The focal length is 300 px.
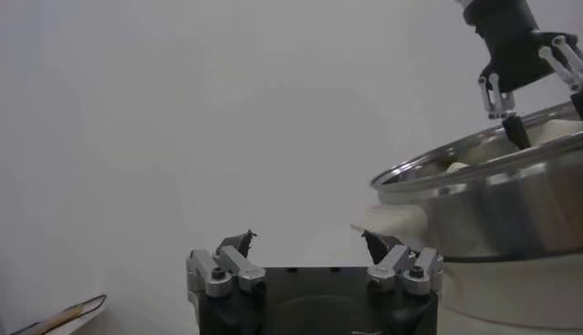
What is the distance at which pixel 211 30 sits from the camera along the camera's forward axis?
0.654 meters

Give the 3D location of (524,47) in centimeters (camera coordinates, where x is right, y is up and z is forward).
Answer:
(24.3, 12.7, 31.1)

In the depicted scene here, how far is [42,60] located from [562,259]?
89.4 cm

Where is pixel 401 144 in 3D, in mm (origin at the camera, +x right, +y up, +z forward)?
(243, 55, 672)

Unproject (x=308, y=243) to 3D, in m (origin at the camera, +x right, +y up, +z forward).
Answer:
(0.034, -0.167, 0.672)

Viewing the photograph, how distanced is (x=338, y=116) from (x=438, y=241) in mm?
460

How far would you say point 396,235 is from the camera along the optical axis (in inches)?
10.35

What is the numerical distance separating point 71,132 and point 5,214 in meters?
0.228

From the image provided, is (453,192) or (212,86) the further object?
(212,86)

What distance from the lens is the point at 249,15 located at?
2.153 ft

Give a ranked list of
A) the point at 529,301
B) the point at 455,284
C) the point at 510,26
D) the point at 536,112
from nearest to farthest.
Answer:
1. the point at 529,301
2. the point at 455,284
3. the point at 510,26
4. the point at 536,112

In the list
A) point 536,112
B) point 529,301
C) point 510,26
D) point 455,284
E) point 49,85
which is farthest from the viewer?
point 49,85

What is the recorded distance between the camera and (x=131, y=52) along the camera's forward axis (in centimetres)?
64.9

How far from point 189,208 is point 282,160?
0.231m

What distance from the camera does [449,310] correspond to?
266mm

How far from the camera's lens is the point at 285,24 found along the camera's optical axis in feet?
2.161

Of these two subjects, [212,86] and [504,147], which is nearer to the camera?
[504,147]

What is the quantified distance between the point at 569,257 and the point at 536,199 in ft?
0.132

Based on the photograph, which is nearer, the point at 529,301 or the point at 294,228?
the point at 529,301

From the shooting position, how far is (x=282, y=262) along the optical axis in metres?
0.671

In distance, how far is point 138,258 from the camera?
66.0 centimetres

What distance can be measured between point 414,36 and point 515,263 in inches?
23.67

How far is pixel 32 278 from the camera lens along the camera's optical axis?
652 mm
